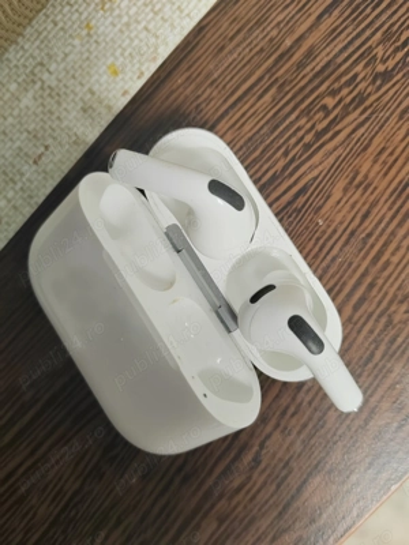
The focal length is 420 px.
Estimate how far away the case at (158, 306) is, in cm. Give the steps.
Edges: (90, 172), (248, 425)
Physical size: about 6.7 cm
Apparent size = sqrt((248 - 90)^2 + (425 - 172)^2) = 298 px
Distance from the camera = focal length * physical size / apparent size = 420 * 6.7 / 298 = 9.4 cm
